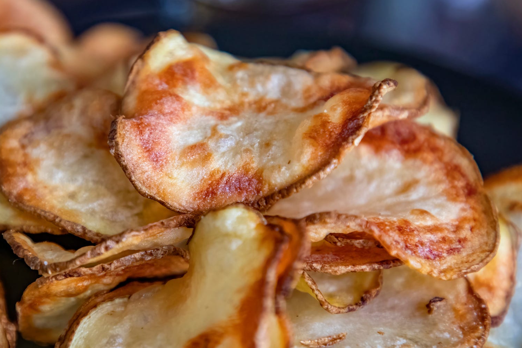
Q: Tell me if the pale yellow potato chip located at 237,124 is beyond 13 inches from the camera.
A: no
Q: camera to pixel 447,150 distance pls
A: Depth: 6.7 inches.
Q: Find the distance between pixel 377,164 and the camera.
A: I'd say 6.6 inches.
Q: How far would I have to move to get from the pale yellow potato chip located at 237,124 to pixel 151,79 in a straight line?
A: That's roughly 0.8 inches.
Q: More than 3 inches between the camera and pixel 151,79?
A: yes
